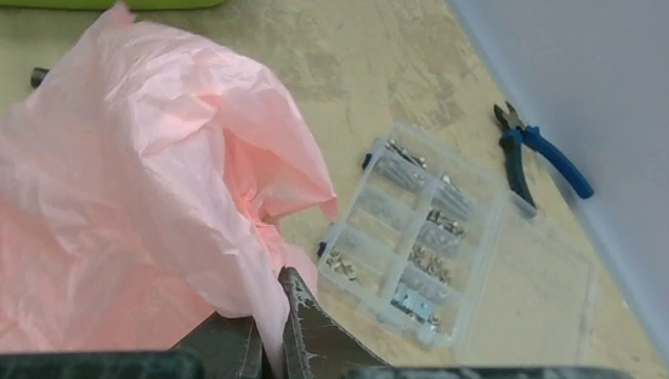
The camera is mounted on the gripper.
Prompt: hey which is further back, point (369, 238) or point (597, 187)
Response: Point (597, 187).

Prompt: Answer this for the image: point (231, 245) closer to the camera than point (478, 6)? Return a boolean.
Response: True

Prompt: camera to point (455, 79) distance pls
Response: 68.7 cm.

Prompt: What's the z-distance of point (515, 186) from the camera?
Response: 61.6 cm.

